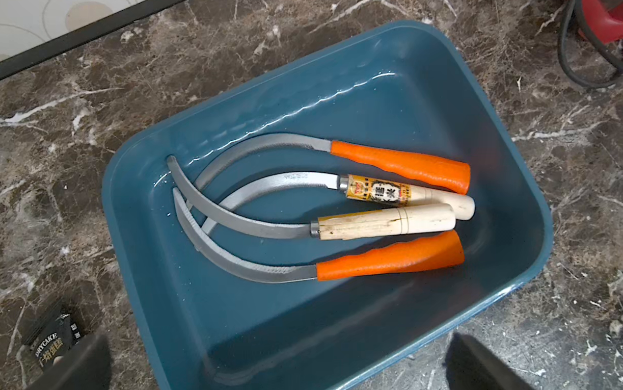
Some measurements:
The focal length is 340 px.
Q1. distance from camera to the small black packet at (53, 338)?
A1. About 0.304 metres.

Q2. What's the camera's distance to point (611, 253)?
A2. Roughly 0.401 metres from the viewpoint.

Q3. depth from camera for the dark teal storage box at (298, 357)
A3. The dark teal storage box at (298, 357) sits about 0.333 metres away.

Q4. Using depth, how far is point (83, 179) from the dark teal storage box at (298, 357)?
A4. I'd say 0.276 metres.

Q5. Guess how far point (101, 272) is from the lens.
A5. I'd estimate 0.335 metres.

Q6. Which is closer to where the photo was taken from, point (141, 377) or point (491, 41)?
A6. Point (141, 377), by the look of it.

